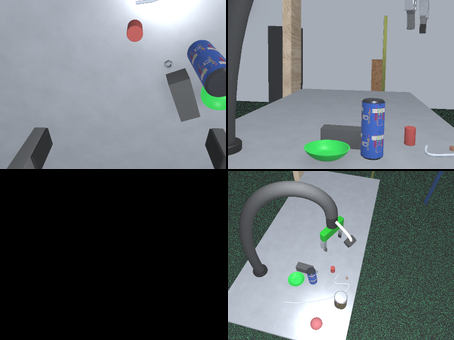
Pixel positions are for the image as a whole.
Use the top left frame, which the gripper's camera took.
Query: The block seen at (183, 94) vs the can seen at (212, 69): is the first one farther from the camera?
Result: Yep.
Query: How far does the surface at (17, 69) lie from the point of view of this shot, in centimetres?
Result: ~47.3 centimetres.
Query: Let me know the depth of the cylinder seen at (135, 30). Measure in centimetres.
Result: ~35.1 centimetres.
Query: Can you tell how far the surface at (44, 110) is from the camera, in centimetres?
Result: ~52.9 centimetres.
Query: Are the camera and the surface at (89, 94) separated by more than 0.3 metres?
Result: Yep.
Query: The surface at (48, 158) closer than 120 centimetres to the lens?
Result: Yep.
